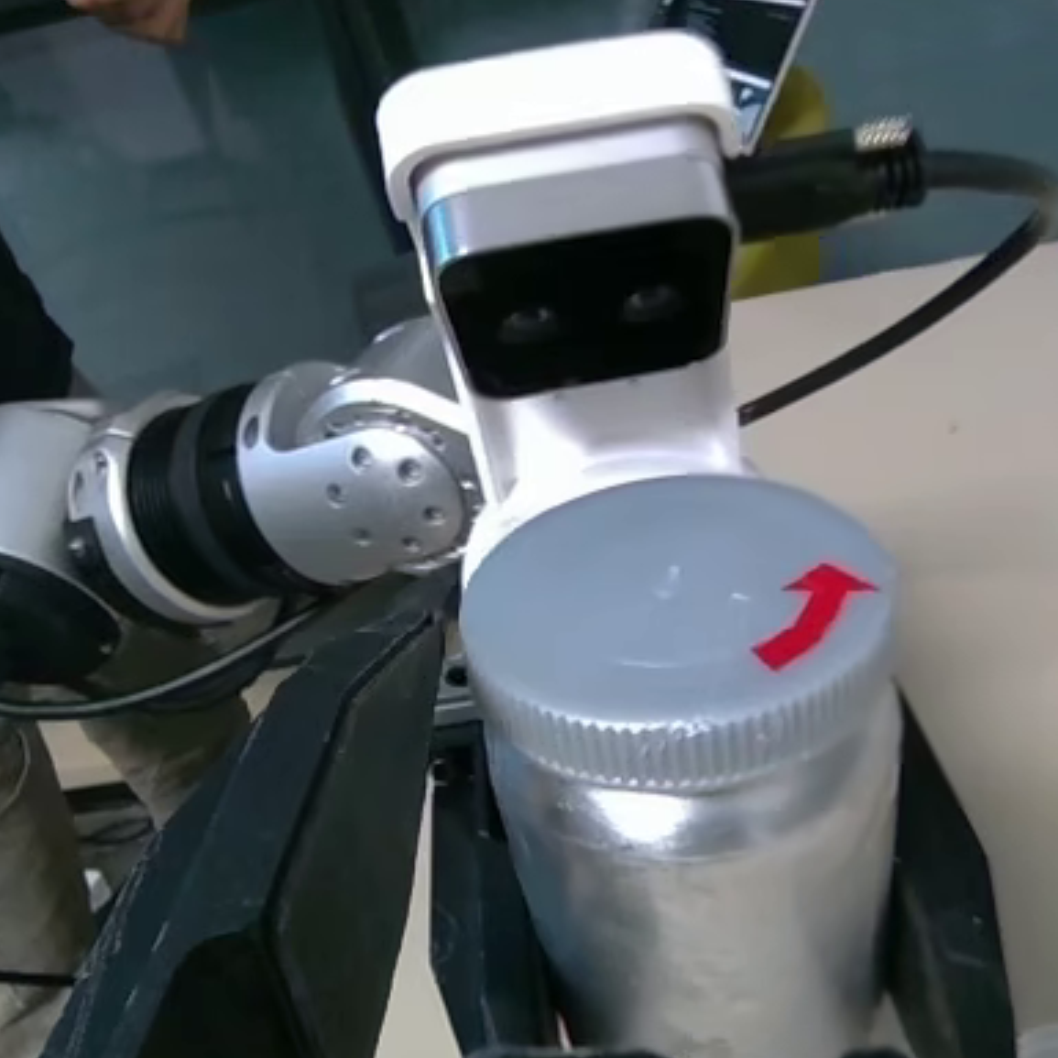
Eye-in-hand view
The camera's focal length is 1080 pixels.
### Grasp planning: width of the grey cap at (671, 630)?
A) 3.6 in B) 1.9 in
B

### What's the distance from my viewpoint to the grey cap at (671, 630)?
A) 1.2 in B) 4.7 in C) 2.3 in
B

